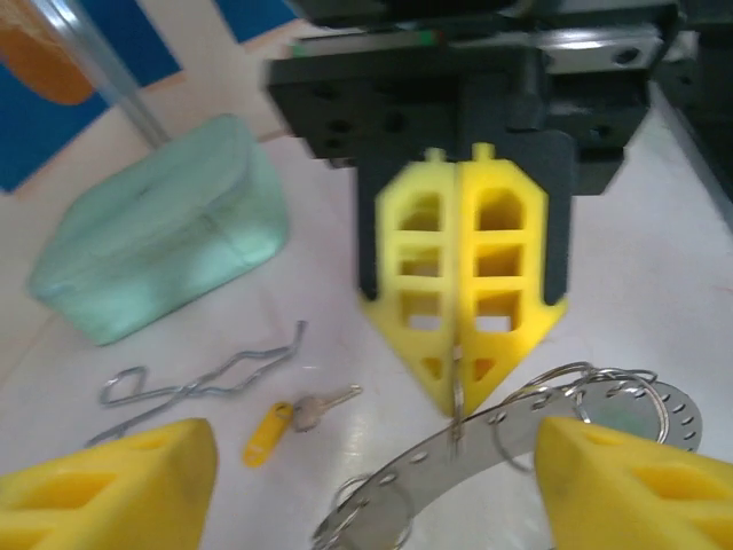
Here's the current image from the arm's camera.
[request] Give me the range from the camera to point 136,331.
[reply] Along the camera's viewing axis, point 136,331 is 47.6cm out.
[request] What's the camera's distance to the forceps at 191,389?
[reply] From where the picture was taken, the forceps at 191,389 is about 37.6cm away.
[request] distance from camera to point 397,481?
[reply] In camera coordinates, point 397,481 has a depth of 12.4cm.
[request] What is the true 3D distance from the yellow-headed key at 281,424 to the forceps at 191,389?
[reply] The distance of the yellow-headed key at 281,424 from the forceps at 191,389 is about 10.9cm.
